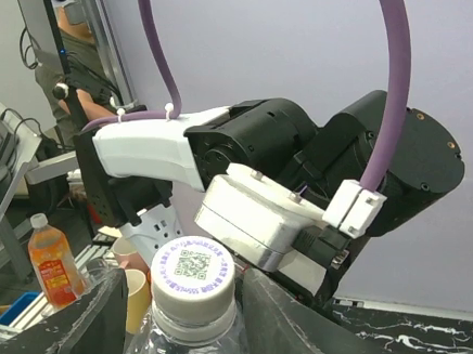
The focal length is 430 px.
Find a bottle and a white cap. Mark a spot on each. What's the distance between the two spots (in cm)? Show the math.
Bottle: at (60, 279), depth ≈ 87.9 cm
White cap: at (193, 267), depth ≈ 14.6 cm
Gap across the image ≈ 28.6 cm
Depth gap = 87.9 - 14.6 = 73.3 cm
Total distance = sqrt(gap across the image^2 + depth gap^2) = sqrt(28.6^2 + 73.3^2) = 78.7 cm
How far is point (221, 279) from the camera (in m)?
0.143
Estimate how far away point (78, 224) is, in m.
2.717
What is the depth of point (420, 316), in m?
0.684
